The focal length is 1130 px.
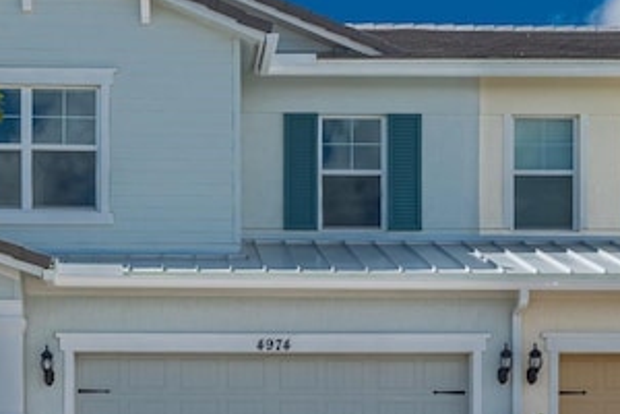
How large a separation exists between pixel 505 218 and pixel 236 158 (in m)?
3.90

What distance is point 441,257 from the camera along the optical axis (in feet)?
47.8

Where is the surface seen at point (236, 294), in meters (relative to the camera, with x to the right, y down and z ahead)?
(-0.88, 1.06, 13.52)

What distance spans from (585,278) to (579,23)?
7.34 metres

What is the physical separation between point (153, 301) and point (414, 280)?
3.12 m

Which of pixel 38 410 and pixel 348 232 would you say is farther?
pixel 348 232

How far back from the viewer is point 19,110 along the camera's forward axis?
47.5 ft

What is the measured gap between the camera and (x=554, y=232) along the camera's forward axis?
1588 cm

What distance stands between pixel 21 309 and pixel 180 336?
1908mm

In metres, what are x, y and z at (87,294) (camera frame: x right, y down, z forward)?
(-2.65, 1.04, 13.30)

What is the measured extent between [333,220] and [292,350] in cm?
265

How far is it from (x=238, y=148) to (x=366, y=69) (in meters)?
2.13

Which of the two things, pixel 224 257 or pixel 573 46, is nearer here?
pixel 224 257

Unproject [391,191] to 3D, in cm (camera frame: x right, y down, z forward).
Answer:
(111, -20, 1563)

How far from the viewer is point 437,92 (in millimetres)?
15862

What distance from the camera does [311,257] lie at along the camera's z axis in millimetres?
14482

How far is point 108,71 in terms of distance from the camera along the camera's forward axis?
572 inches

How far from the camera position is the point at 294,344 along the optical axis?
44.5ft

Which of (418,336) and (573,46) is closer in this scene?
(418,336)

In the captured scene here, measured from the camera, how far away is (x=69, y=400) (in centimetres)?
1320

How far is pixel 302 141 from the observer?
1562 cm
